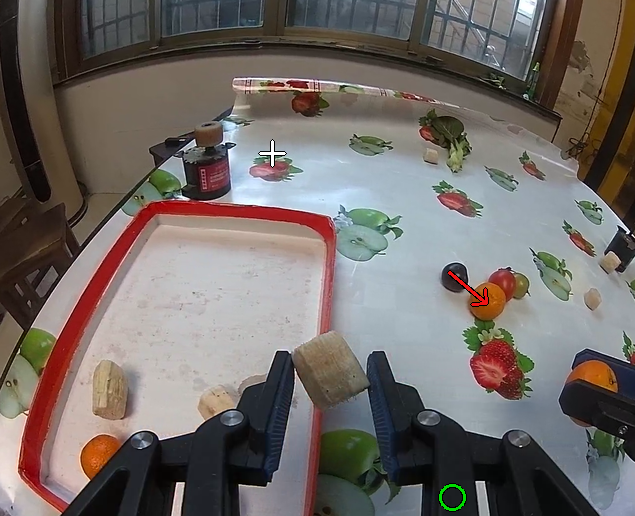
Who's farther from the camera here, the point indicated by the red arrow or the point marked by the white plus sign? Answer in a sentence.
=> The point marked by the white plus sign, it's more distant.
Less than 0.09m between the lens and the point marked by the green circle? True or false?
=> true
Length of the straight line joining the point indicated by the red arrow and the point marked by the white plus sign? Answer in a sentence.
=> That's roughly 0.372m.
